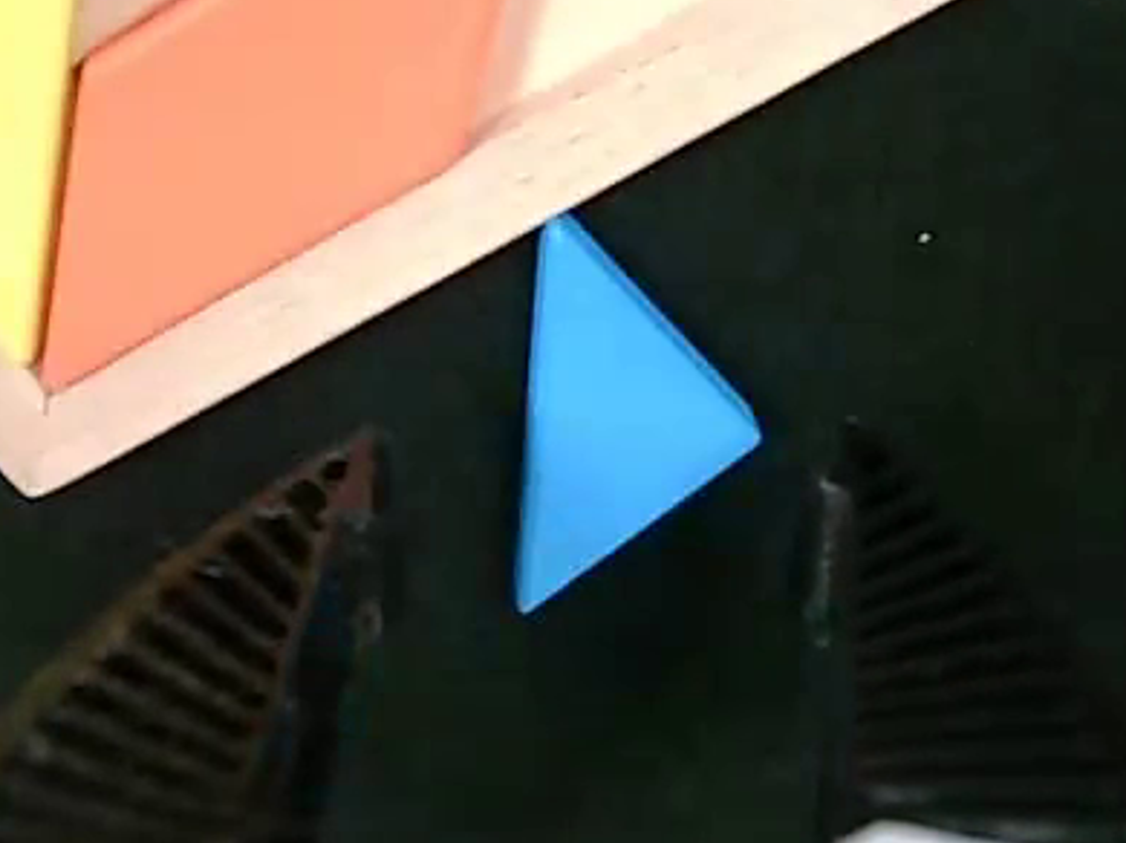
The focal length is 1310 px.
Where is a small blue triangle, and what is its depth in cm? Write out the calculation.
Location: (633, 422)
Edges: (530, 413), (758, 427)
Span in pixels = sqrt((758 - 530)**2 + (427 - 413)**2) = 228 px
Real span ~ 2.5 cm
Distance from the camera = focal length * real span / span in pixels = 1310 * 2.5 / 228 = 14.4 cm
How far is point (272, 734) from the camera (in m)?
0.093
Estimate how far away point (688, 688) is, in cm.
16.5
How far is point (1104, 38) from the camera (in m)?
0.133
